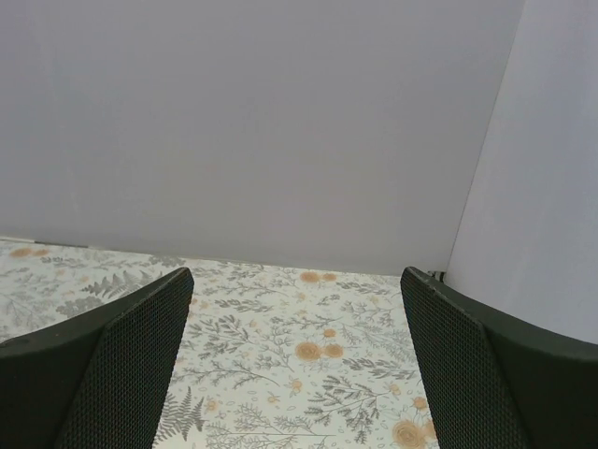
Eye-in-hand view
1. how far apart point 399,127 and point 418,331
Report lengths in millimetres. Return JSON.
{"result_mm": 598}
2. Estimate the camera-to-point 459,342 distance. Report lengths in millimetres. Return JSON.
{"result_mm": 96}
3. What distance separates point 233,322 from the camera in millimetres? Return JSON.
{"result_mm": 616}
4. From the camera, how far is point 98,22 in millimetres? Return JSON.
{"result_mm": 624}
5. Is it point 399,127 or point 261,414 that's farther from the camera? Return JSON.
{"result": "point 399,127"}
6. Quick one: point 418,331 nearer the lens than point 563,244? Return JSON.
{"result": true}
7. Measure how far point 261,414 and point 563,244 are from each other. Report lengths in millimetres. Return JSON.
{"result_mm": 425}
